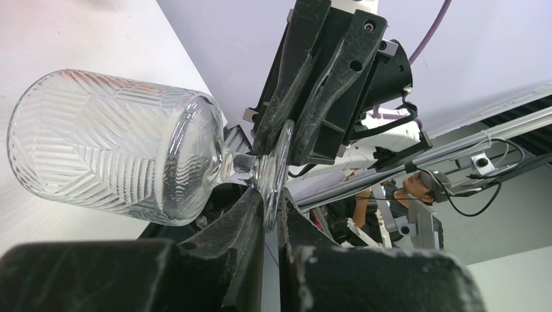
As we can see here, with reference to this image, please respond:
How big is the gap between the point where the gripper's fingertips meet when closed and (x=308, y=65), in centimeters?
8.1

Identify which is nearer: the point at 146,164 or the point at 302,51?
the point at 146,164

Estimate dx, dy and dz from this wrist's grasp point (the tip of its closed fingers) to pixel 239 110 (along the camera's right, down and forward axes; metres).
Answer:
(-0.110, -0.154, 0.651)

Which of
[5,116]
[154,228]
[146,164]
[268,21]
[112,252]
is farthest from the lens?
[268,21]

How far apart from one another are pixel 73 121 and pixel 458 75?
0.89m

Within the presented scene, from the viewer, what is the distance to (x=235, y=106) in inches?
31.25

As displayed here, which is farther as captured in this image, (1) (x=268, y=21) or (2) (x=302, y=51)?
(1) (x=268, y=21)

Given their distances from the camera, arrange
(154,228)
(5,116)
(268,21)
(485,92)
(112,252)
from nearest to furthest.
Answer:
1. (112,252)
2. (5,116)
3. (154,228)
4. (268,21)
5. (485,92)

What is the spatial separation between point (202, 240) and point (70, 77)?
10.7 centimetres

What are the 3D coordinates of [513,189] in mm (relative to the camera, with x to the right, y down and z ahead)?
(2124, 274, 2533)

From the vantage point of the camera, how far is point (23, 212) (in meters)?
0.26

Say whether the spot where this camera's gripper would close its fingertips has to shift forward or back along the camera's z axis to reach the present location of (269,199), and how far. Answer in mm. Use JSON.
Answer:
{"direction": "back", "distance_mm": 24}

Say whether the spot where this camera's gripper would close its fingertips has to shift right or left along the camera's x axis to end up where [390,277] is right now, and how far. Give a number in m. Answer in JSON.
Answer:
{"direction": "right", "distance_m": 0.017}

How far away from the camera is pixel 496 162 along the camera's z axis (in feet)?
2.45

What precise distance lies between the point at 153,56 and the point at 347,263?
2.050 feet

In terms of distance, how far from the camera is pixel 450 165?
77.4cm

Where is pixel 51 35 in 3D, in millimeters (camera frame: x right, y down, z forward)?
(-294, -160, 360)

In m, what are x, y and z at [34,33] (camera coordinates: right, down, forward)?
(-0.297, -0.152, 0.338)

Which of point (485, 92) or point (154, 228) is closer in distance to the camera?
point (154, 228)

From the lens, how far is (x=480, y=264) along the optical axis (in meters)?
2.24

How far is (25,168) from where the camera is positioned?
116 mm

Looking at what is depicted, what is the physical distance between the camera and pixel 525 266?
208.7 cm

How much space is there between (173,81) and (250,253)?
1.950ft

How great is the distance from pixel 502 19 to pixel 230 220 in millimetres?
899

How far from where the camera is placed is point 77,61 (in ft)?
1.25

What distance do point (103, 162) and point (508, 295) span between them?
2737mm

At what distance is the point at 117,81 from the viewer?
0.13 metres
